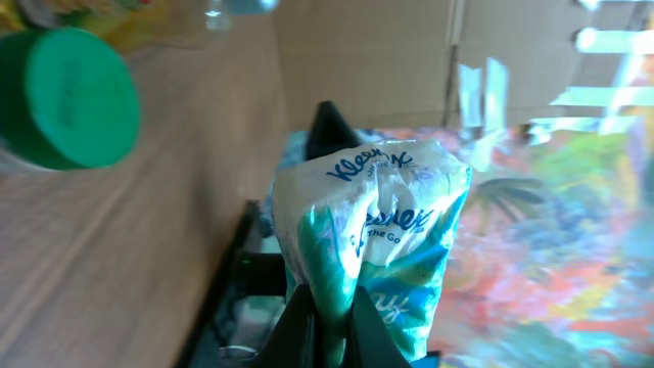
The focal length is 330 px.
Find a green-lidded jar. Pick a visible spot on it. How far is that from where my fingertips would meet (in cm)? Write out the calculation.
Where the fingertips would meet: at (324, 302), depth ≈ 9.5 cm
Green-lidded jar: at (68, 98), depth ≈ 14.5 cm
Ahead = object depth − fingertip depth = 14.5 − 9.5 = 5.0 cm
Right of the fingertips ≈ -11.3 cm
Down from the fingertips ≈ -7.2 cm
Total distance = √(ahead² + right² + down²) = √(5.0² + (-11.3)² + (-7.2)²) = 14.3 cm
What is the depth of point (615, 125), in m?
0.89
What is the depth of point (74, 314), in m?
0.24
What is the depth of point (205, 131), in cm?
44.9
